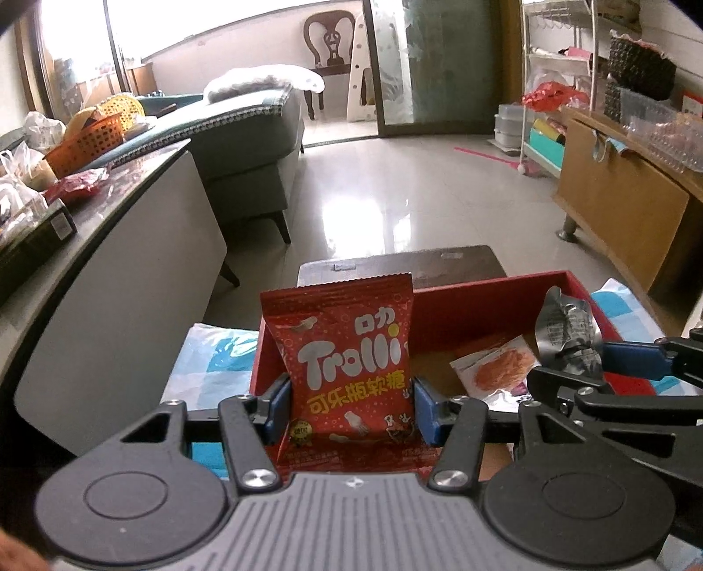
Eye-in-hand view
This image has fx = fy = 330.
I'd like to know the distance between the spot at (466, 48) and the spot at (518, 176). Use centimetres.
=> About 84.8 centimetres, straight-line.
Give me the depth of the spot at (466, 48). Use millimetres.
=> Roughly 1253 millimetres.
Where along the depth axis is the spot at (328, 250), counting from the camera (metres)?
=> Roughly 0.900 metres from the viewpoint.
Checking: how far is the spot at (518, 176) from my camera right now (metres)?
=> Looks like 1.134 metres.
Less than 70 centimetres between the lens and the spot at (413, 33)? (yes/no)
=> no
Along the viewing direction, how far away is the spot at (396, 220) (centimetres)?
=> Somewhere near 97.6 centimetres.
